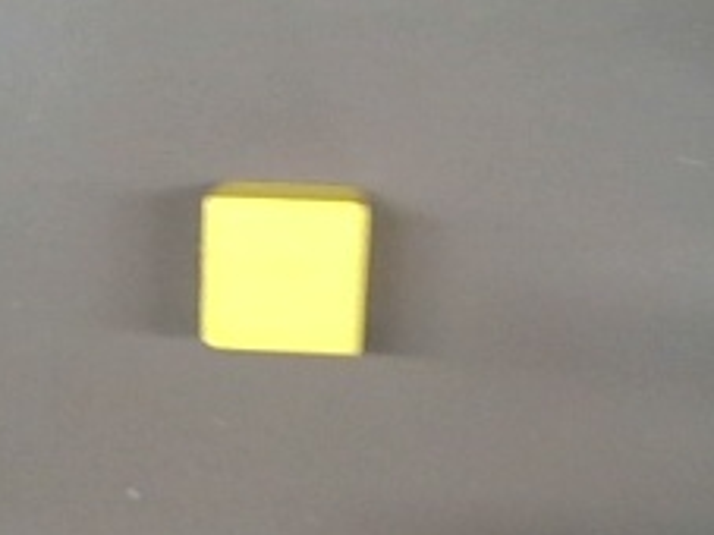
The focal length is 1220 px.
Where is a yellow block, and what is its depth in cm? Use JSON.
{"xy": [284, 247], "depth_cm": 38.2}
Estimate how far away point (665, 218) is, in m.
0.425
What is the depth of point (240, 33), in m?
0.416
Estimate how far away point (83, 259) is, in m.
0.436
